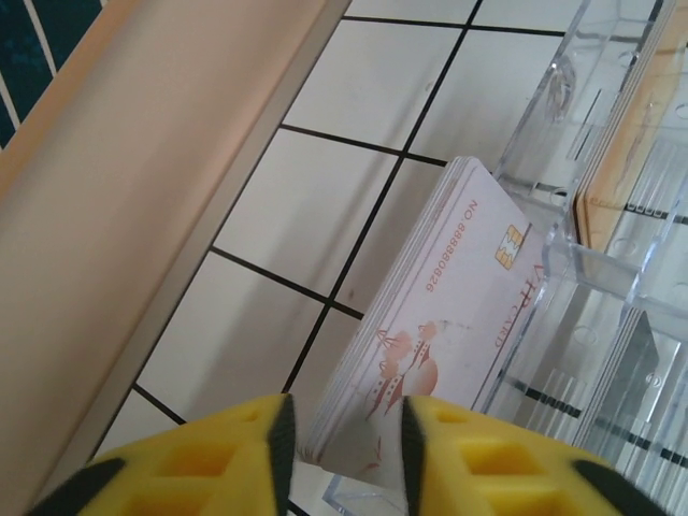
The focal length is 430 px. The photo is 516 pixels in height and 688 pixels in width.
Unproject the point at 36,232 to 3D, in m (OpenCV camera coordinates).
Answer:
(-0.168, -0.015, 0.231)

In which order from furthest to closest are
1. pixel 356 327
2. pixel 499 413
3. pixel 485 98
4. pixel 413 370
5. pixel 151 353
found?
pixel 151 353, pixel 485 98, pixel 356 327, pixel 499 413, pixel 413 370

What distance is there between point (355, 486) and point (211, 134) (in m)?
0.243

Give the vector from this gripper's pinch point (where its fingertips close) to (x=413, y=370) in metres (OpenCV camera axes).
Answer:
(0.017, -0.006, 0.013)

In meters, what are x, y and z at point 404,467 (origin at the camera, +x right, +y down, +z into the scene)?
(0.014, 0.045, 0.092)

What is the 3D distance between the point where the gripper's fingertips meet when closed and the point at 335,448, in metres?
0.013

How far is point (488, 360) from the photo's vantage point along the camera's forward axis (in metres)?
0.122

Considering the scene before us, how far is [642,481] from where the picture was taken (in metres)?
0.165

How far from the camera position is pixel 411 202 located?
0.801 feet

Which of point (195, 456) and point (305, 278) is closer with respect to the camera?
point (195, 456)

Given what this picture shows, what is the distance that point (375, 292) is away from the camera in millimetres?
232

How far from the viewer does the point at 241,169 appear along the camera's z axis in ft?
0.993

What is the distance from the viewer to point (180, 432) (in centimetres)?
7.2

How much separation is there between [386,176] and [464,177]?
0.150 m

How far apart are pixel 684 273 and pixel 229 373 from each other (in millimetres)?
232

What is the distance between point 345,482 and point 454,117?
0.209 metres

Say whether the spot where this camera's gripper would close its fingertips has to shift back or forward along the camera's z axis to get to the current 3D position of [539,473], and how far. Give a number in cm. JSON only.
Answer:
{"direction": "back", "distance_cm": 3.3}

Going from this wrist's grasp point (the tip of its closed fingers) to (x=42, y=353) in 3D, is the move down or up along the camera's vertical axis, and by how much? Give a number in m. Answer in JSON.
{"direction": "down", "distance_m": 0.022}

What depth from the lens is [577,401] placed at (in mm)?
181

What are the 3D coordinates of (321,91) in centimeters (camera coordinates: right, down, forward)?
(-1.4, -11.9, 30.0)

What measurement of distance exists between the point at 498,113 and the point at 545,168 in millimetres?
45

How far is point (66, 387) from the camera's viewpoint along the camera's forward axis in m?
0.275

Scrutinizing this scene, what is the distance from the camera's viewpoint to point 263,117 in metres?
0.312

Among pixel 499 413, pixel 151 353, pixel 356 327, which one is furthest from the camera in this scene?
pixel 151 353

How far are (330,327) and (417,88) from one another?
0.161 meters

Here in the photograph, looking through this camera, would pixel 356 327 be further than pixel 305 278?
No

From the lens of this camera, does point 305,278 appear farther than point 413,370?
Yes
